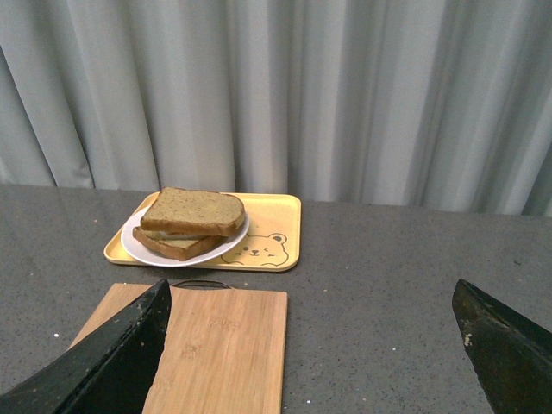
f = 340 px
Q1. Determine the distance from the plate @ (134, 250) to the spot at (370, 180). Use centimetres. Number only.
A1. 47.2

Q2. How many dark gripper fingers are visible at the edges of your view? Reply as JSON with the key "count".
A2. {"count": 2}

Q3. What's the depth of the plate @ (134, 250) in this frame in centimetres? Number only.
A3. 52.6

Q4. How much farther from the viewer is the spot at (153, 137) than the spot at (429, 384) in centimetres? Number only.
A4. 33.2

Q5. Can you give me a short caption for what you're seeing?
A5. Sandwich and wooden board on a grey surface

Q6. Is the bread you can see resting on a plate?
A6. Yes, it is.

